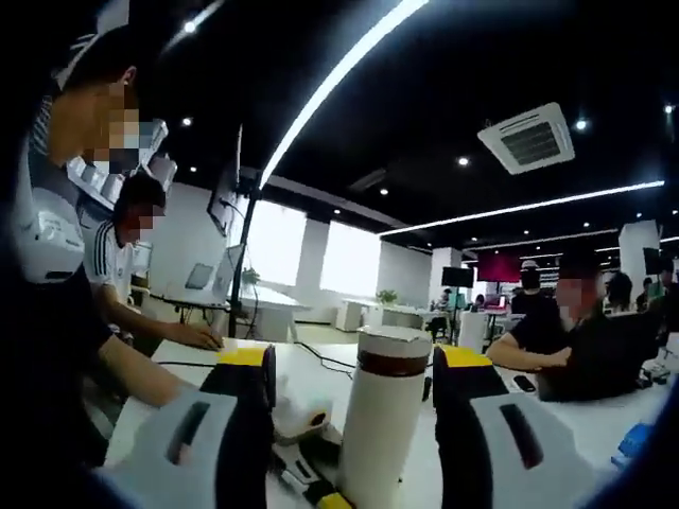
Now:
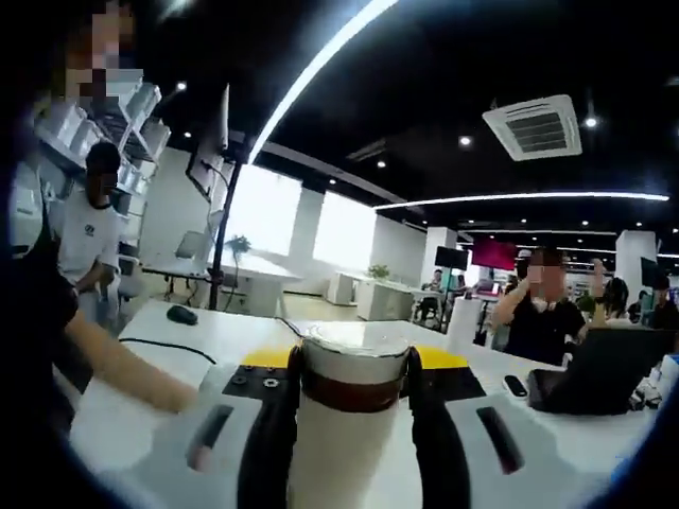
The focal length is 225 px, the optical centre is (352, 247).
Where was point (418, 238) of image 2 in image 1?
[424, 260]
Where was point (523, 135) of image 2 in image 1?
[517, 148]
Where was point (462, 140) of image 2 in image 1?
[460, 161]
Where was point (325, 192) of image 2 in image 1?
[330, 222]
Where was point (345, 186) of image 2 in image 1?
[349, 215]
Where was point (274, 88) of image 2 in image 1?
[277, 123]
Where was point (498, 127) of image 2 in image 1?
[493, 144]
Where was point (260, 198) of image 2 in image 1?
[266, 230]
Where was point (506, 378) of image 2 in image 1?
[515, 378]
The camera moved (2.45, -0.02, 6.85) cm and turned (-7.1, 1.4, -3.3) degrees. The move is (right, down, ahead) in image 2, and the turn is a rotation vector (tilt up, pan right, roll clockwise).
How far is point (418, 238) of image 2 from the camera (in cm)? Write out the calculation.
In image 1: (424, 260)
Lens distortion: small
Without the rotation = (424, 260) rotated by (7.1, -1.4, 3.3) degrees = (418, 236)
Disparity in y = 236 - 238 = -2 px, too small to triangulate
Depth by eye: about 695.1 cm
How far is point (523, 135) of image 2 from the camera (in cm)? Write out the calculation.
In image 1: (517, 148)
Lens distortion: too large to triangulate
Depth by eye: about 164.5 cm
